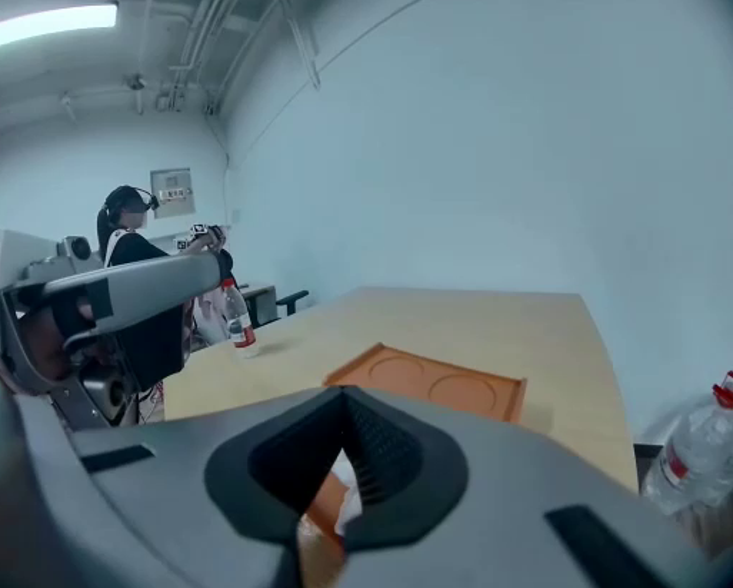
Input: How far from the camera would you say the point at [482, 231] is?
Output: ~81.8 centimeters.
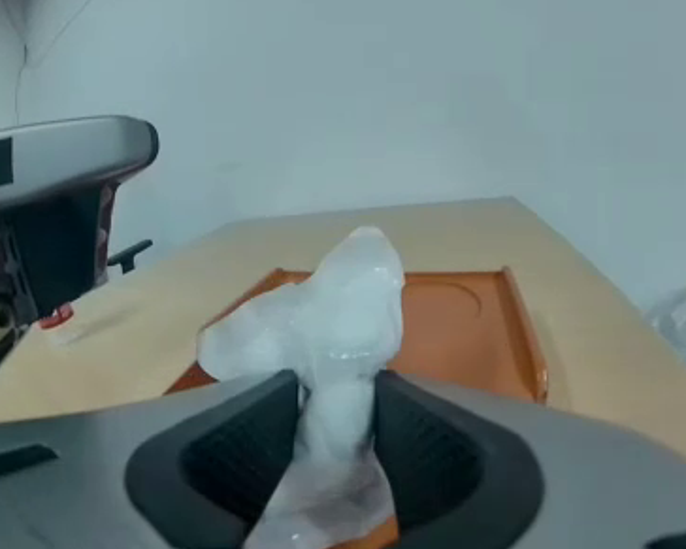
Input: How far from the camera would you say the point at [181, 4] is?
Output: ~74.0 centimeters.
